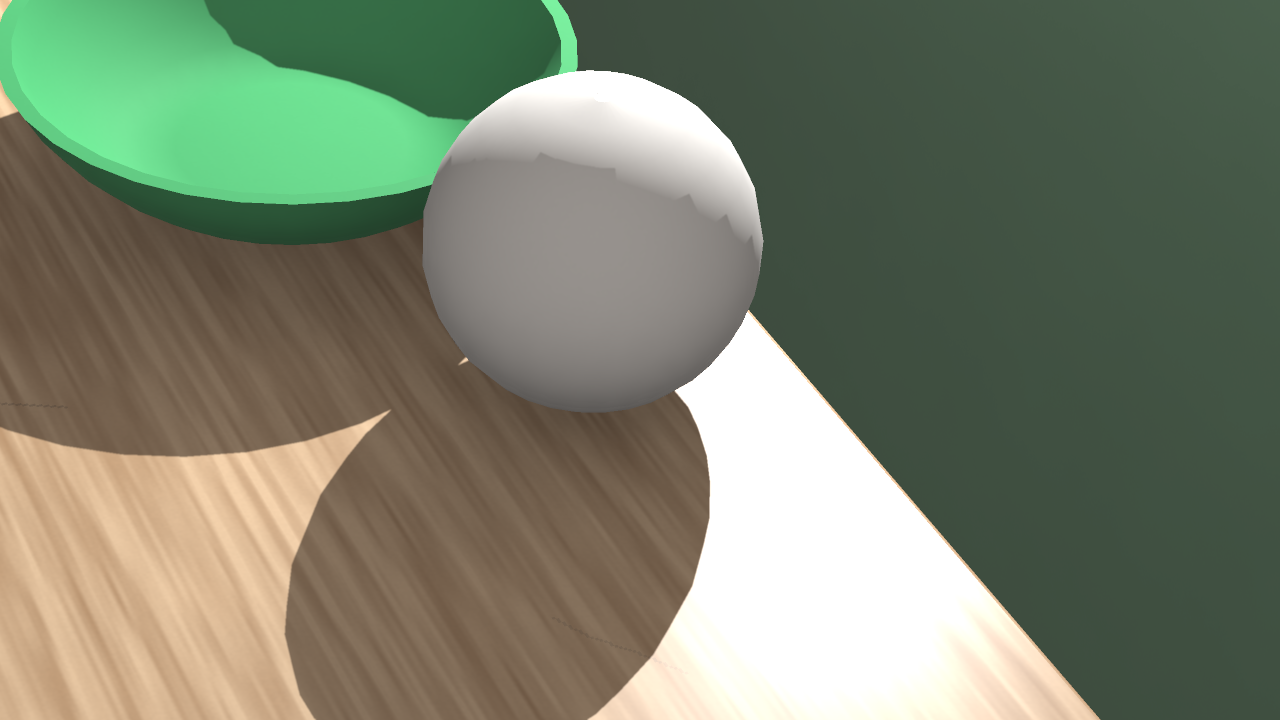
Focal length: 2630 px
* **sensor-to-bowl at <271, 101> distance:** 511 mm
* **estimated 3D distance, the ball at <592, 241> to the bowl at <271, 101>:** 123 mm
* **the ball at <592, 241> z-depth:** 410 mm
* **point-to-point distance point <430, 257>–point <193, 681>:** 81 mm
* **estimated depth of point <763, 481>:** 437 mm
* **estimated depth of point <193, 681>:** 391 mm
